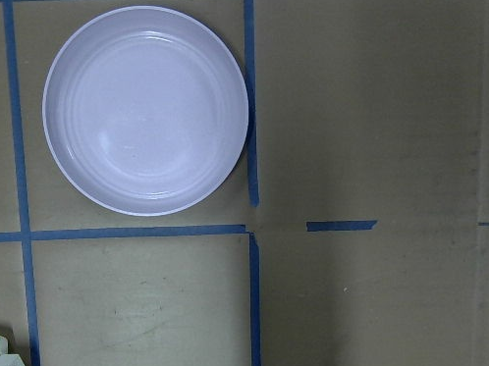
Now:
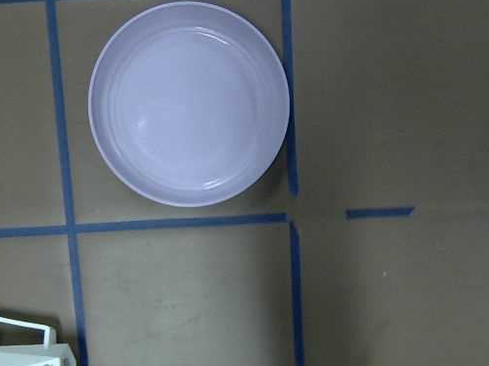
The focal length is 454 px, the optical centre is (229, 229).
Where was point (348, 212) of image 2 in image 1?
[308, 225]
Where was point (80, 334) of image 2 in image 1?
[33, 344]
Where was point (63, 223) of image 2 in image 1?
[17, 230]
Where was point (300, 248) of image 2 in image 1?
[260, 261]
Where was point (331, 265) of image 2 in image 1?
[291, 278]
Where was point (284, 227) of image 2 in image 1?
[244, 238]
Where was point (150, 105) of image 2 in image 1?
[108, 111]
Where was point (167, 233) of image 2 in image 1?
[124, 242]
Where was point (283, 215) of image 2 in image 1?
[243, 226]
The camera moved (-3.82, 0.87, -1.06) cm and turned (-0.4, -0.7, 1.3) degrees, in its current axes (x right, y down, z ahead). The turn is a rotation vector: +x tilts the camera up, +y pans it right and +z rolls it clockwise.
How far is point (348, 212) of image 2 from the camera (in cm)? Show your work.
Match in image 1: (308, 225)
Lens distortion: small
Without the rotation = (308, 225) rotated by (0.4, 0.7, -1.3) degrees = (314, 220)
Parallax in x = 314 - 348 = -34 px
Pixels from centre = 314 - 229 = 85 px
Depth = (focal length * move right - pixels from centre * move ahead) / parallax = (454 * (-3.82) - 85 * (-1.06)) / (-34) = (-1734.28 - (-90.1)) / (-34) = -1644.18 / (-34) = 48.4 cm
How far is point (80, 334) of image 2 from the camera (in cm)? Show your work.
Match in image 1: (33, 344)
Lens distortion: small
Without the rotation = (33, 344) rotated by (0.4, 0.7, -1.3) degrees = (42, 344)
Parallax in x = 42 - 80 = -38 px
Pixels from centre = 42 - 229 = -187 px
Depth = (focal length * move right - pixels from centre * move ahead) / parallax = (454 * (-3.82) - (-187) * (-1.06)) / (-38) = (-1734.28 - 198.22) / (-38) = -1932.5 / (-38) = 50.9 cm
